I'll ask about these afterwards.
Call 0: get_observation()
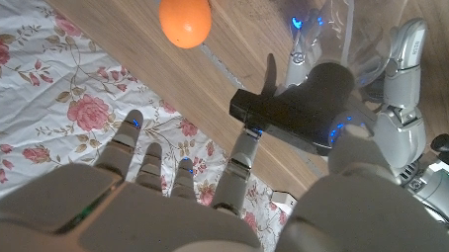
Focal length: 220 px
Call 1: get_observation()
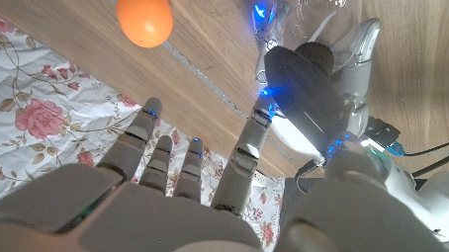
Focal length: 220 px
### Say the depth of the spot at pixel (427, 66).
About 36.2cm

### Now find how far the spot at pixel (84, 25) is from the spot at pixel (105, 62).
About 9.3cm

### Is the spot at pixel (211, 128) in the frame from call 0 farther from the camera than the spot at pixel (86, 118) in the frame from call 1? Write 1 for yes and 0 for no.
1

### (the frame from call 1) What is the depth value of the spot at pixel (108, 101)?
About 56.1cm

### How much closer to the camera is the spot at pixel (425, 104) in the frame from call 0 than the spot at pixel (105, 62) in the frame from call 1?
13.4cm

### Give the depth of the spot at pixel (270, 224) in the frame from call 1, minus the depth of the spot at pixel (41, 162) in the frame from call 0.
59.4cm

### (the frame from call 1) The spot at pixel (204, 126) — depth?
About 67.4cm

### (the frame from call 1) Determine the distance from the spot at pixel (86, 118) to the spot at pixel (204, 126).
About 31.2cm

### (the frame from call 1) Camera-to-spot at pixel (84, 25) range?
About 39.8cm

